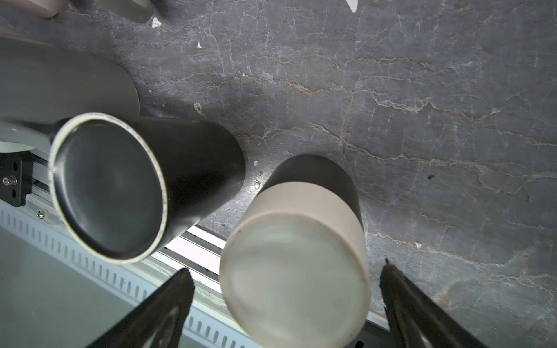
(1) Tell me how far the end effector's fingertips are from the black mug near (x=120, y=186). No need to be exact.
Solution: around 10 centimeters
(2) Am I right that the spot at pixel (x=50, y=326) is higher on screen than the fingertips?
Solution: no
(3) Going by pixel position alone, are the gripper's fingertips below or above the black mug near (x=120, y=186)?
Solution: below
